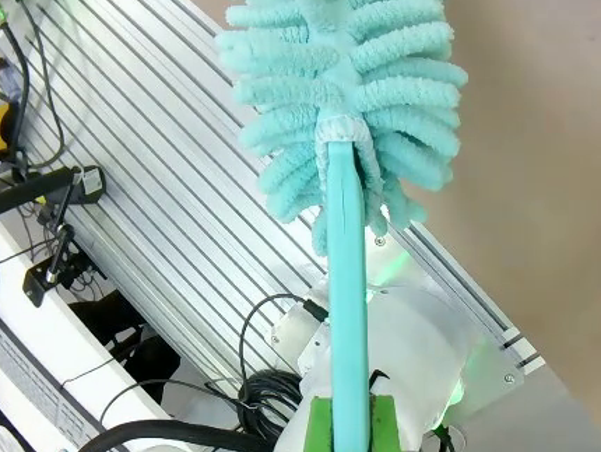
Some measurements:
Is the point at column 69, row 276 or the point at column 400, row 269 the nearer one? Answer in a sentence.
Of the point at column 69, row 276 and the point at column 400, row 269, the shallower in depth is the point at column 400, row 269.
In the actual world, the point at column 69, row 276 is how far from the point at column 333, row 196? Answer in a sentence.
As the crow flies, the point at column 69, row 276 to the point at column 333, row 196 is 783 millimeters.
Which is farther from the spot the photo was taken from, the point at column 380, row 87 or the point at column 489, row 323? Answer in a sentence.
Of the point at column 380, row 87 and the point at column 489, row 323, the one farther from the camera is the point at column 489, row 323.
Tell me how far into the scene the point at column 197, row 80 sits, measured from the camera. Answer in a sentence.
The camera sees the point at column 197, row 80 at a depth of 595 millimeters.
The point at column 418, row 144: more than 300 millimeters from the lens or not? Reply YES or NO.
NO
